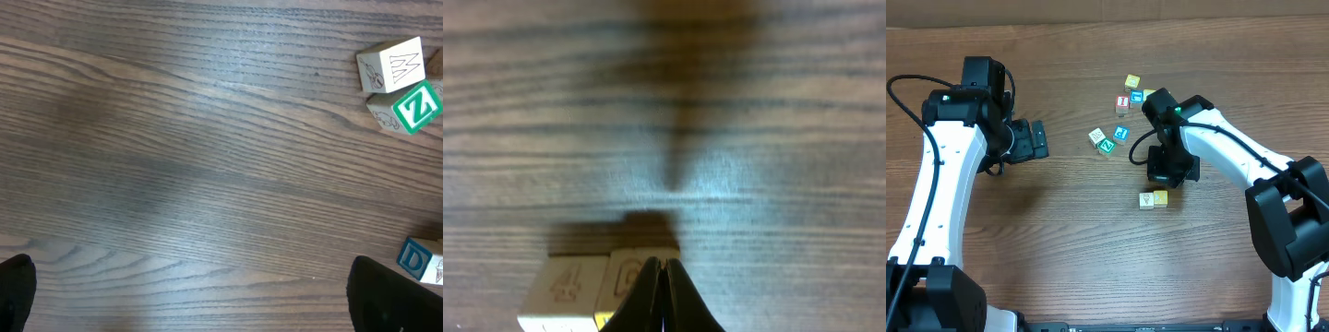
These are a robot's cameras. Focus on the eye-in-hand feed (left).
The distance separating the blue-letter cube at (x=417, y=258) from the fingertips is 277 millimetres.
